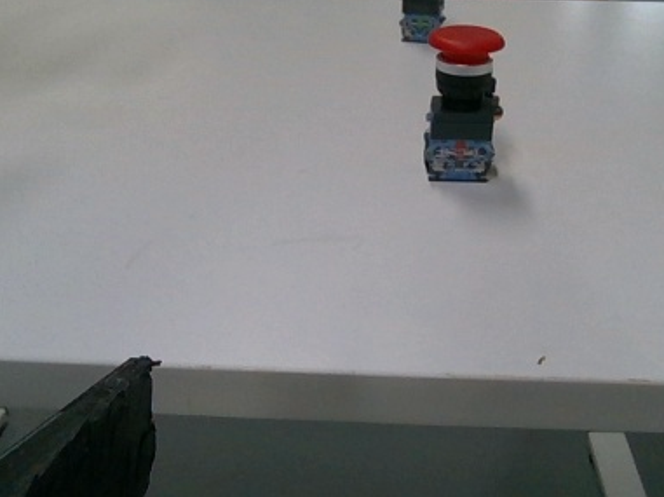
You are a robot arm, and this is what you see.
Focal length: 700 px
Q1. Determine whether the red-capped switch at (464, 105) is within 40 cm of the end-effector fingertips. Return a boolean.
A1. true

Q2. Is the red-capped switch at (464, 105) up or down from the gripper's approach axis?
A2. down

